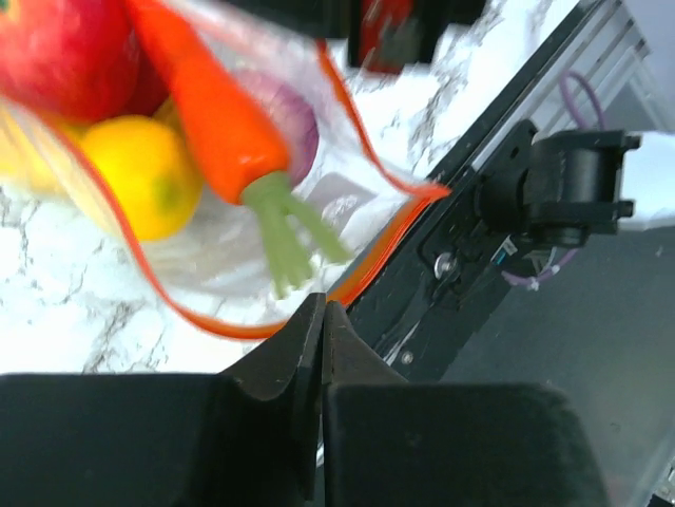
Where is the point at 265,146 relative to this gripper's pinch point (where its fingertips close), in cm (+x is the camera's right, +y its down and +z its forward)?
(-2.7, -6.9, 3.6)

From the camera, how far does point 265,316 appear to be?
351 mm

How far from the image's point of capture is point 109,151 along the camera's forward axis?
214 millimetres

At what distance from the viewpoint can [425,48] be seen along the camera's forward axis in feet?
0.236

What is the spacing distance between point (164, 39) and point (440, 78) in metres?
0.291

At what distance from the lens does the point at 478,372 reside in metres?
0.434

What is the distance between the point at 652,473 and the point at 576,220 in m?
0.468

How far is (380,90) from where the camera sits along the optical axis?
385mm

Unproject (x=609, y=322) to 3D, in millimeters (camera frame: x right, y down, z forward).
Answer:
(332, 79, 505)

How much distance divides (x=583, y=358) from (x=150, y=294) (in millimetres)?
481

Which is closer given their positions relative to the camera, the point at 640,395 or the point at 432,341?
the point at 432,341

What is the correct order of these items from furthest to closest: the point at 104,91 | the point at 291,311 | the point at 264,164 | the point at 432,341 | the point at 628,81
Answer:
the point at 628,81
the point at 432,341
the point at 291,311
the point at 104,91
the point at 264,164

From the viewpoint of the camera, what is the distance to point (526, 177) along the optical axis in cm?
34.2

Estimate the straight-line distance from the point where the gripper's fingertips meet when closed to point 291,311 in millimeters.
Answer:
215

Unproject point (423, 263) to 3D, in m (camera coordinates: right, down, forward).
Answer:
(0.082, 0.005, 0.407)

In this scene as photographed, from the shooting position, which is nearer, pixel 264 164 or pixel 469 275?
pixel 264 164

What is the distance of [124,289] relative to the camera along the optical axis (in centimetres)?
31.1

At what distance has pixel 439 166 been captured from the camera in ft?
1.348

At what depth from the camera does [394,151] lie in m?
0.392

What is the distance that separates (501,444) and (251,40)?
359mm

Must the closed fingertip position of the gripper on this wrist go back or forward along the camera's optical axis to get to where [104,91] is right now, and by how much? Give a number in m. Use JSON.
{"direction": "forward", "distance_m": 0.059}

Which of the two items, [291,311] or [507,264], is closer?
[291,311]

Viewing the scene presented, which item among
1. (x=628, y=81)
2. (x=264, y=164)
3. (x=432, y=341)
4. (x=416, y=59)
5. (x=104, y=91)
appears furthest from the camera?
(x=628, y=81)

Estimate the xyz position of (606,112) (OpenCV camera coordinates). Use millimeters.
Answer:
(321, -176, 492)

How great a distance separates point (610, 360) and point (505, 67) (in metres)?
0.374

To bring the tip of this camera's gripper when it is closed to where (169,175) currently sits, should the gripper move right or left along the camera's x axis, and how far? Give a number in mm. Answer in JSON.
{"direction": "left", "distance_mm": 88}

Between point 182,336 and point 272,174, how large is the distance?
0.196 metres
